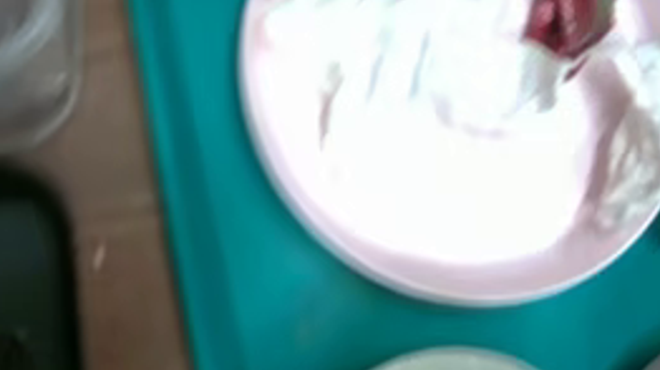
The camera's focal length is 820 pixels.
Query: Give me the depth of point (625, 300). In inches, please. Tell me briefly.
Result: Somewhere near 13.2 in.
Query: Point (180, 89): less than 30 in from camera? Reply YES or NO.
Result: YES
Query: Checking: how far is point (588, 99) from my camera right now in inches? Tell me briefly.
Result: Maybe 13.2 in.
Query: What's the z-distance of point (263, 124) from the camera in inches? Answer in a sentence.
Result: That's 11.9 in.
